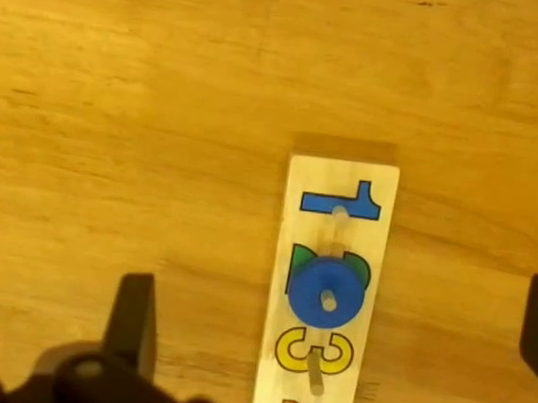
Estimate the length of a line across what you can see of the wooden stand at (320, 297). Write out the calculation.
Real size ≈ 5.7 cm
Edge pixels: (269, 289), (373, 306)
Size in pixels = √((373 − 269)² + (306 − 289)²) = 105 px
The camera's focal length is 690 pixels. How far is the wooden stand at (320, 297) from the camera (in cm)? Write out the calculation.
Distance = focal length × real size / size in pixels = 690 × 5.7 / 105 = 37.5 cm
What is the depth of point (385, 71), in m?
0.338
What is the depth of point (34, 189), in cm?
35.5
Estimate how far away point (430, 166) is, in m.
0.351
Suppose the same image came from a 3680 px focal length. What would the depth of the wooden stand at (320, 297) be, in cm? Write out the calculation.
Distance = focal length × real size / size in pixels = 3680 × 5.7 / 105 = 199.8 cm
